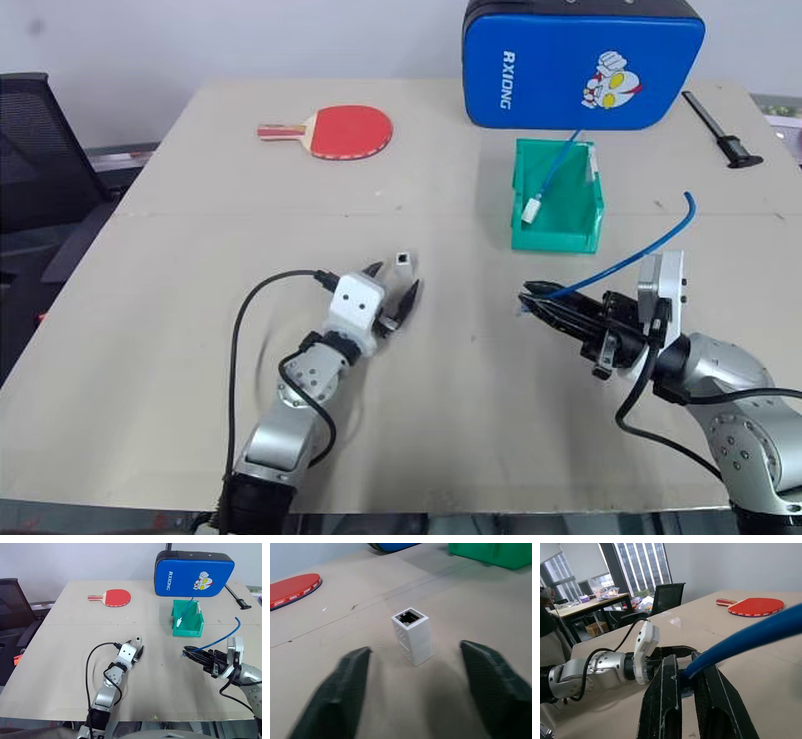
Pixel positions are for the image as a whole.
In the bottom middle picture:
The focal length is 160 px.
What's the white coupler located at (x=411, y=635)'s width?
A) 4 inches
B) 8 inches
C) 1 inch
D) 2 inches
C

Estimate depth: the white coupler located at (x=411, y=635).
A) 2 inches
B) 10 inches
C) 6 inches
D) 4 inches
D

